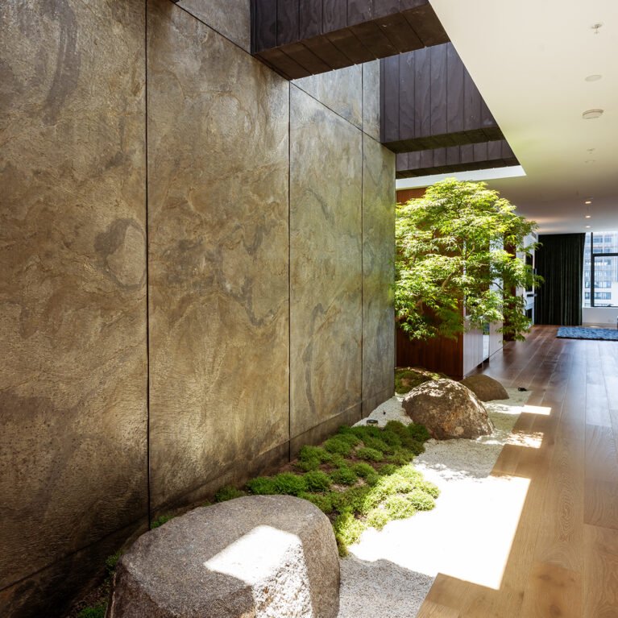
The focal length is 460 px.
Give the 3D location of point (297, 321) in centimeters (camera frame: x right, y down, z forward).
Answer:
(-8, 9, 313)

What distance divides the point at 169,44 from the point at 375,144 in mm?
2483

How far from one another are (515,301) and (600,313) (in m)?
9.79

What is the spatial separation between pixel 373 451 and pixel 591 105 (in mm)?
2940

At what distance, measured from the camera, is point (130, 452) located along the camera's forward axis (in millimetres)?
1959

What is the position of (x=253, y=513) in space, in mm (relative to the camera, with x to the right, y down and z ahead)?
(-214, 790, 1790)

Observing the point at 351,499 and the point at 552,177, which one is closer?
the point at 351,499

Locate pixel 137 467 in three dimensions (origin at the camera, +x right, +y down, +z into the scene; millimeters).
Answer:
(-739, 683, 1997)

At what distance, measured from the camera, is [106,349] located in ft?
6.07

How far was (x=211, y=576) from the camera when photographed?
1.41 meters

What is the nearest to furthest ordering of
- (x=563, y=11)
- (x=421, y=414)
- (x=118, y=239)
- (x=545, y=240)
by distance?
(x=118, y=239) → (x=563, y=11) → (x=421, y=414) → (x=545, y=240)

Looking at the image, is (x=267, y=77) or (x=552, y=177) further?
(x=552, y=177)

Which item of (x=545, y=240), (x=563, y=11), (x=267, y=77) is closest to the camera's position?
(x=563, y=11)

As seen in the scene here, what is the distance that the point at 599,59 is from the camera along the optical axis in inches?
106

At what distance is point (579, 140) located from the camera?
13.9 ft

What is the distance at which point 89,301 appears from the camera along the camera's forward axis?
1.77 metres

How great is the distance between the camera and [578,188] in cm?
658

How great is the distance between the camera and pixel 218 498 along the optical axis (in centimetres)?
238

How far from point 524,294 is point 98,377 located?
1113 cm

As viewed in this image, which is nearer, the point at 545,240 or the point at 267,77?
the point at 267,77

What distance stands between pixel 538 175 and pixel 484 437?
11.9 ft

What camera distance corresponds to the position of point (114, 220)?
6.09 feet

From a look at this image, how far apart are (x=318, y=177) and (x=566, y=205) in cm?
671
